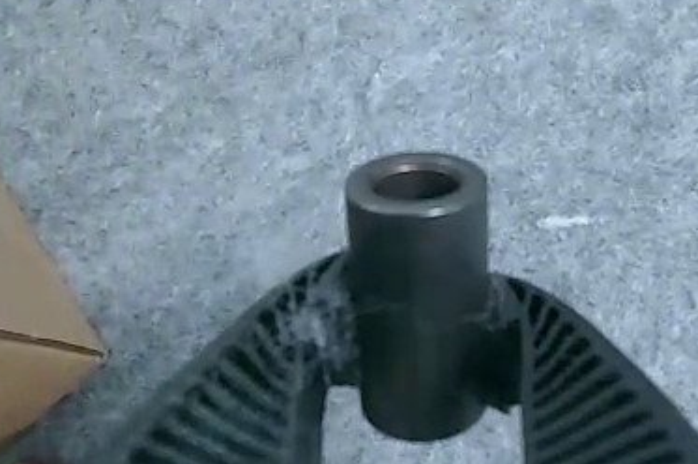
- Quick check: the sleeve wider than 3.7 cm?
Options: No | Yes
- No
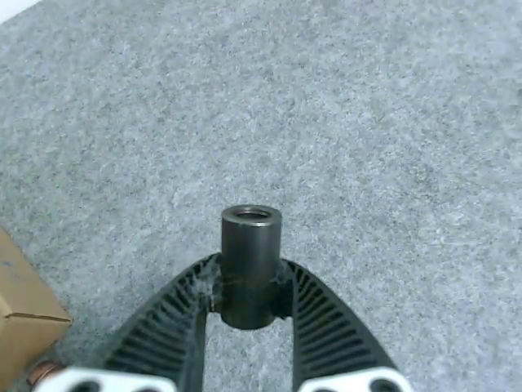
- Quick check: the dark sleeve wider than 4 cm?
Options: Yes | No
- No
